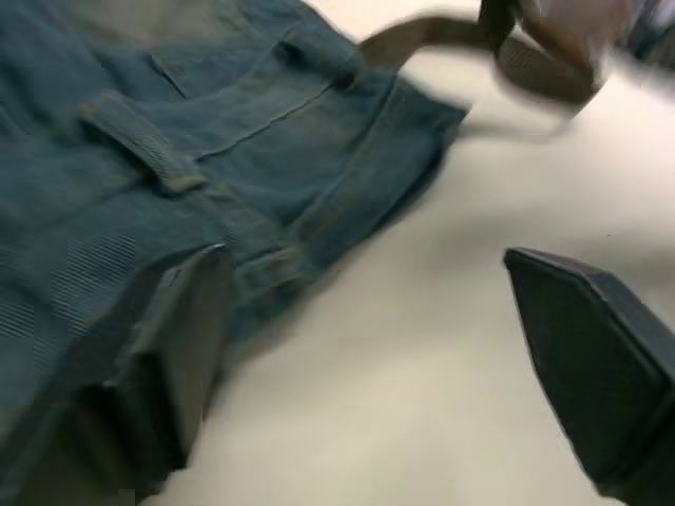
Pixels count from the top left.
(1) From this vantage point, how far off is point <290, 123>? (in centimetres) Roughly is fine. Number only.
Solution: 21
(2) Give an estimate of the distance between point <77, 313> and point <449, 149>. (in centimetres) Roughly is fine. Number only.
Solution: 22
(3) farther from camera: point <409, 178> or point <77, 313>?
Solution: point <409, 178>
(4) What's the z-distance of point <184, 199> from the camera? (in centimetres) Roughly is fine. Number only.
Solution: 14
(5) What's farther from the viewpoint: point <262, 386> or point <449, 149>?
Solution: point <449, 149>
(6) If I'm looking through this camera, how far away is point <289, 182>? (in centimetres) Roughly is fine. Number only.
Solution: 19
